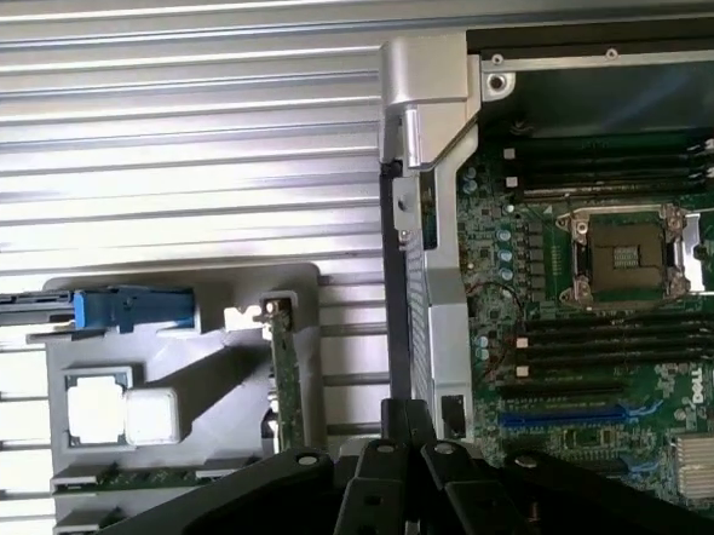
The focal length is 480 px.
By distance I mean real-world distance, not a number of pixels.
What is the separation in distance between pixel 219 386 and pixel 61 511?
19.6 centimetres

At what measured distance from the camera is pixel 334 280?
14.95 inches

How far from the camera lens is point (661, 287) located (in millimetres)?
347

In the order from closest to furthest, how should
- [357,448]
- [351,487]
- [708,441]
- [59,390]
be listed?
1. [351,487]
2. [357,448]
3. [708,441]
4. [59,390]

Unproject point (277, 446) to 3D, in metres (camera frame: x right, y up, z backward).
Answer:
(-0.050, -0.112, -0.296)

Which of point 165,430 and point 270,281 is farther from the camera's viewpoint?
point 270,281

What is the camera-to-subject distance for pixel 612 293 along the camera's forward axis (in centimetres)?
35.0

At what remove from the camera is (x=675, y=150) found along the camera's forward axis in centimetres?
34.8

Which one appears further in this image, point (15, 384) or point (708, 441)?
point (15, 384)

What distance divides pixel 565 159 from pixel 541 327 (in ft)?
0.417

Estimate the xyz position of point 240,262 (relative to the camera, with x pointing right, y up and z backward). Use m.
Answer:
(-0.093, 0.004, -0.382)

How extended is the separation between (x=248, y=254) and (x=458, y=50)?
0.767 feet

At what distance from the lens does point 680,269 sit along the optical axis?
34.3cm

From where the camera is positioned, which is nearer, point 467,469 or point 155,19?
point 467,469

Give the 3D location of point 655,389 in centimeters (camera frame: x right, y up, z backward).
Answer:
(22.5, -9.2, -34.8)

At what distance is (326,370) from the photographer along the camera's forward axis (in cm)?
37.8

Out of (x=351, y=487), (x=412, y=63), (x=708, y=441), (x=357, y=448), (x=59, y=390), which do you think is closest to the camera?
(x=351, y=487)

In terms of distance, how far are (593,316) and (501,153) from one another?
14.0 centimetres

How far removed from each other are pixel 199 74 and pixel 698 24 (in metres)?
0.334

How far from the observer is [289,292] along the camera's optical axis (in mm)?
336

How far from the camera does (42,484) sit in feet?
1.262

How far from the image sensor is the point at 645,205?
0.350 m

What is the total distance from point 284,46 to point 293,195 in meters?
0.119
